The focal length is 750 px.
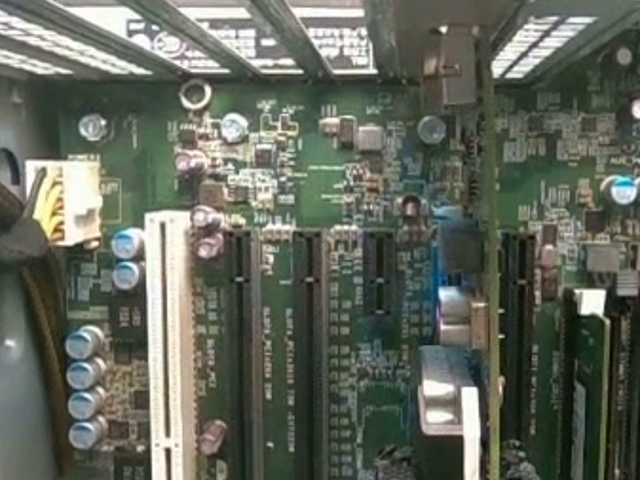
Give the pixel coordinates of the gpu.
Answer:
(456, 416)

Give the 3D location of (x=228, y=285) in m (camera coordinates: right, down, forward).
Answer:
(-0.026, 0.013, 0.225)

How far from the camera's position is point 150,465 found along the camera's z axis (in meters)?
0.233

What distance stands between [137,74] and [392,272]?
3.60 inches

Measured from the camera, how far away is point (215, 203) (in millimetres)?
227

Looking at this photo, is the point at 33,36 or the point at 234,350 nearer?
the point at 33,36

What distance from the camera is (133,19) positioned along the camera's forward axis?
0.501 feet

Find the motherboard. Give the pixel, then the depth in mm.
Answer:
(382, 264), 217 mm

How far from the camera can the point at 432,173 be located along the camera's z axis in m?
0.221

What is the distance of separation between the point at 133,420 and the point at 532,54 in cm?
16.0

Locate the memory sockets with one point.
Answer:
(608, 395)

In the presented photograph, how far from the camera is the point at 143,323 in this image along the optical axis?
0.231 meters

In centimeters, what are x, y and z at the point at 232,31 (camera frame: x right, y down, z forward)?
(-1.8, -4.4, 16.2)

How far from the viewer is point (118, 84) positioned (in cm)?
22.9

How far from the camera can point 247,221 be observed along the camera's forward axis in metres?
0.228

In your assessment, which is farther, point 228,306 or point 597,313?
point 228,306

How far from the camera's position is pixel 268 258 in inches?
8.98

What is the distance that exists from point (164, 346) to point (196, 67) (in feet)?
0.263

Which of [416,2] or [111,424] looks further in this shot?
[111,424]

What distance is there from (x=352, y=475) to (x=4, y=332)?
108 mm
